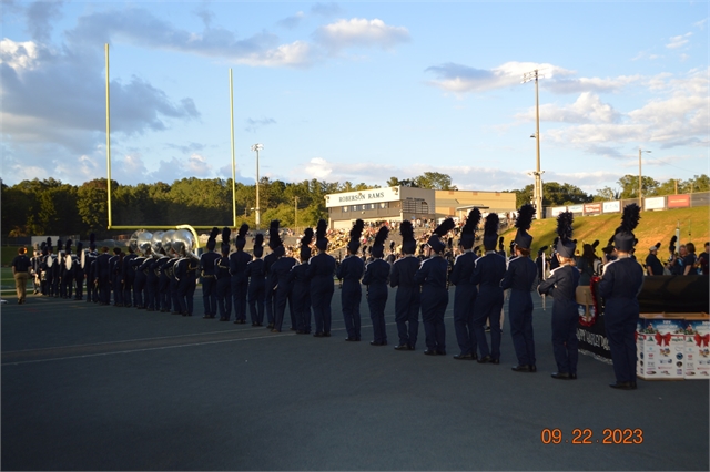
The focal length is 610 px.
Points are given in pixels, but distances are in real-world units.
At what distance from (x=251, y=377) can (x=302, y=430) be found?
8.94 ft

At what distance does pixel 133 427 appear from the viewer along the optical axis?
6039 mm

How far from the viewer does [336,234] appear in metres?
52.9

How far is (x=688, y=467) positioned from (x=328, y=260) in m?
8.68

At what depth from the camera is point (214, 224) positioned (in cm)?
2492

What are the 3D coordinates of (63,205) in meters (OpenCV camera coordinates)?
(-30.64, -3.21, 64.38)

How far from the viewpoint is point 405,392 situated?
7430mm

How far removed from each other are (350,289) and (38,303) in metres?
15.2

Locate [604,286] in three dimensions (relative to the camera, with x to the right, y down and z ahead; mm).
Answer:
(3187, 646, 7828)

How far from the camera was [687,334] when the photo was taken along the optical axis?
836cm

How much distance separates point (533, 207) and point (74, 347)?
28.5ft

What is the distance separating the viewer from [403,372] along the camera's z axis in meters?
8.76

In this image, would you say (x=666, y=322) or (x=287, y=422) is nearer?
(x=287, y=422)

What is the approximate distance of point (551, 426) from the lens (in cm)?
601

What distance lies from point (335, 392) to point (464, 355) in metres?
3.26

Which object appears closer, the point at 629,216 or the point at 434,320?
the point at 629,216

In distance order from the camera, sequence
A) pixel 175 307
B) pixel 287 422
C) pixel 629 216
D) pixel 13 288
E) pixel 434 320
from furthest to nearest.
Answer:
1. pixel 13 288
2. pixel 175 307
3. pixel 434 320
4. pixel 629 216
5. pixel 287 422

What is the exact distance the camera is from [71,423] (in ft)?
20.4

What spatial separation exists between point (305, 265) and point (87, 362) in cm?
479

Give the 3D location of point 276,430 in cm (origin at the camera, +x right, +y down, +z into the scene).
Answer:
(-75, 186, 585)

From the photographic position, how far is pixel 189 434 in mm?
5738

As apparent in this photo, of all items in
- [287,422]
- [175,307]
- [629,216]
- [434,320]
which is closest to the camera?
[287,422]
